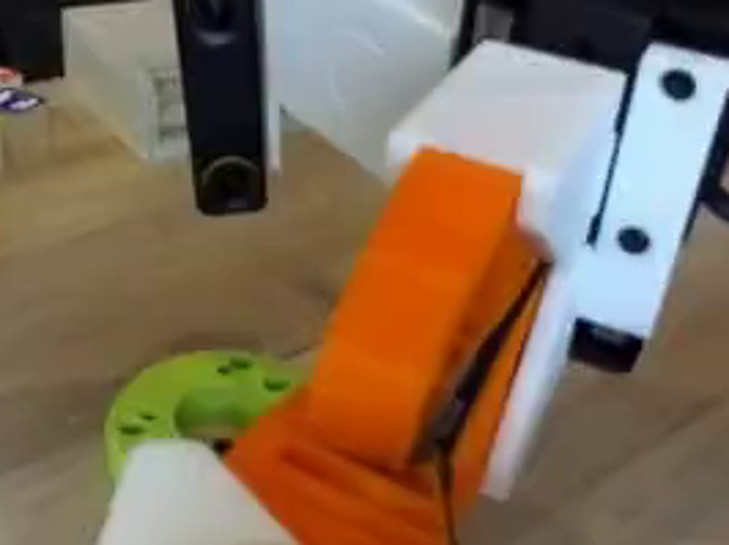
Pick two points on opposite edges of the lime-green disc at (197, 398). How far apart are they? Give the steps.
True size ≈ 8.8 cm
Edges: (103, 430), (301, 364)
Apparent size = √((301 − 103)² + (430 − 364)²) = 209 px
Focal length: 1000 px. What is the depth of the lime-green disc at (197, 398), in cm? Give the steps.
Distance = focal length × true size ÷ apparent size = 1000 × 8.8 ÷ 209 = 42.1 cm
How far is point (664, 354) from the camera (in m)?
0.505
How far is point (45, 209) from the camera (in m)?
0.544
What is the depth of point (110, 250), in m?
0.521
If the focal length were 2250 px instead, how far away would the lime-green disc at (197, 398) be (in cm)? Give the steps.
Distance = focal length × true size ÷ apparent size = 2250 × 8.8 ÷ 209 = 94.7 cm
